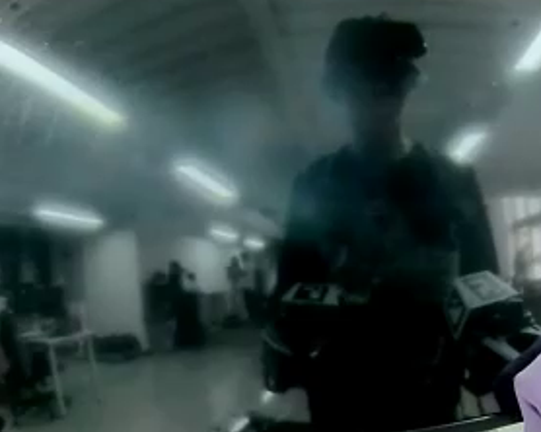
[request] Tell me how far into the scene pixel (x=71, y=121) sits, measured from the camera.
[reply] 27.0 cm
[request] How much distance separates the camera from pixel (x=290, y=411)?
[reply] 20.0 cm
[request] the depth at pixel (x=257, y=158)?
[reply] 23.2 cm
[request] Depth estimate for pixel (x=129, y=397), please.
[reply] 21.0 cm
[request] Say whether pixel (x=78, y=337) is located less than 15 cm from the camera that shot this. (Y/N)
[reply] N
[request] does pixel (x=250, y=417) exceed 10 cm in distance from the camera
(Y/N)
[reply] Y
